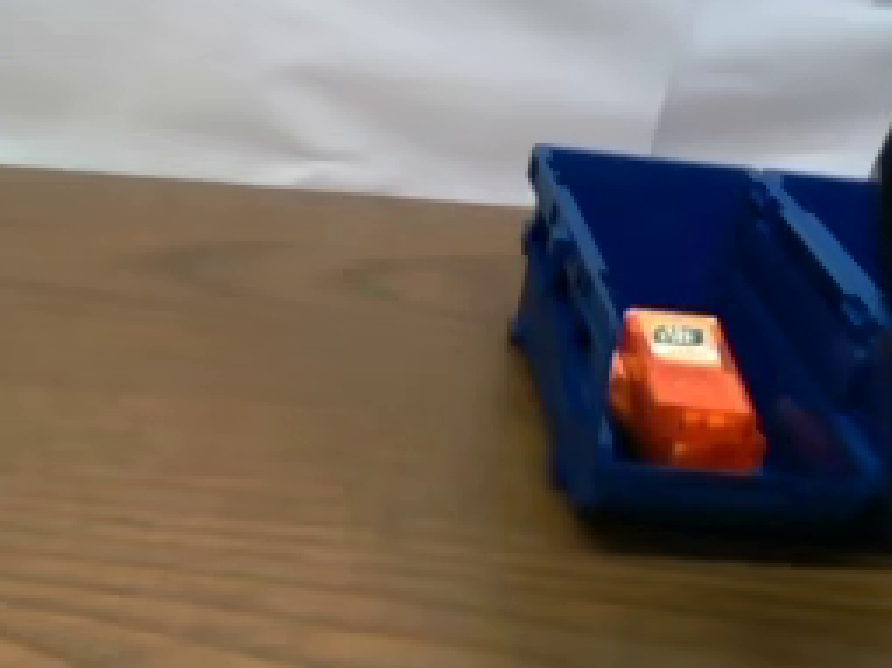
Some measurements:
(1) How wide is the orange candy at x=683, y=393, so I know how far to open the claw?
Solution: roughly 0.046 m
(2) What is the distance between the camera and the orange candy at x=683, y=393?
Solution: roughly 0.391 m
